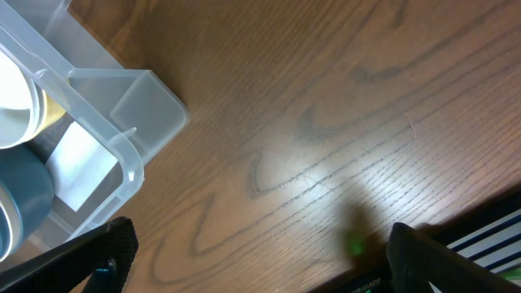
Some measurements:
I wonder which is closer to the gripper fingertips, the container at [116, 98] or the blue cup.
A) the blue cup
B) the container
B
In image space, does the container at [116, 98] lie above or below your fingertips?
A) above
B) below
A
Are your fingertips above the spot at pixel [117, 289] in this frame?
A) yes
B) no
A
